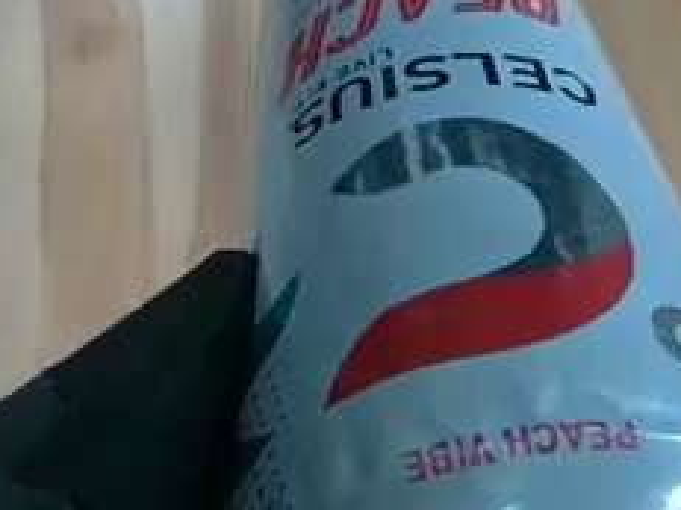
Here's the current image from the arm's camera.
1. Give the depth of the spot at pixel (479, 393) relative to the camera. I need it in centimetres.
7.2
2. The can near (482, 281) vs the spot at pixel (19, 275): is the first one farther from the camera?
nope
3. What's the as-the-crow-flies distance from the can near (482, 281) to the spot at pixel (479, 393)? I need it in centimetres.
1.1
4. Need to know if the spot at pixel (54, 340) is further from the camera than the spot at pixel (514, 145).
yep
5. Checking: how far is the spot at pixel (308, 428) from my camera right now? I need it in centimetres.
7.8
6. Give the 3D distance separating the spot at pixel (482, 69) and the spot at pixel (514, 145). I need it in centimetres.
1.3
